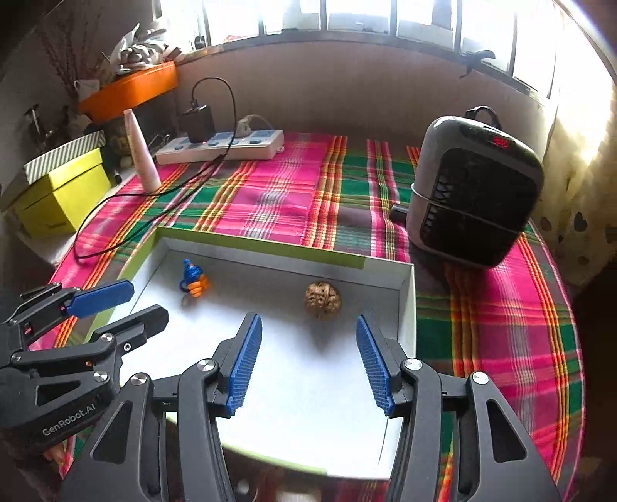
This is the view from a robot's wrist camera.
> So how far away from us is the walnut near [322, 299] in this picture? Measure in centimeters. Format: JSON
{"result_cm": 16}
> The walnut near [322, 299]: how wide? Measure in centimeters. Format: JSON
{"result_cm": 3}
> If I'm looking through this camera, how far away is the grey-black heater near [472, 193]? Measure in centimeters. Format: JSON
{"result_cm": 15}
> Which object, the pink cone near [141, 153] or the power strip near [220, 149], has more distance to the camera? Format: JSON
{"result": "power strip"}
